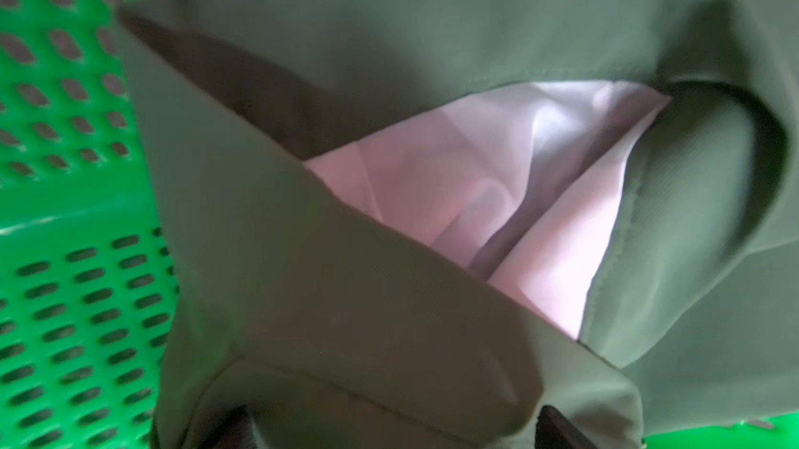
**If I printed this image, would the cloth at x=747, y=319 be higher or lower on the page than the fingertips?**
Higher

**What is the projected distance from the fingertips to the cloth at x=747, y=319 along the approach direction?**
0.029 m

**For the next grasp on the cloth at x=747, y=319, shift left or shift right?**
Right

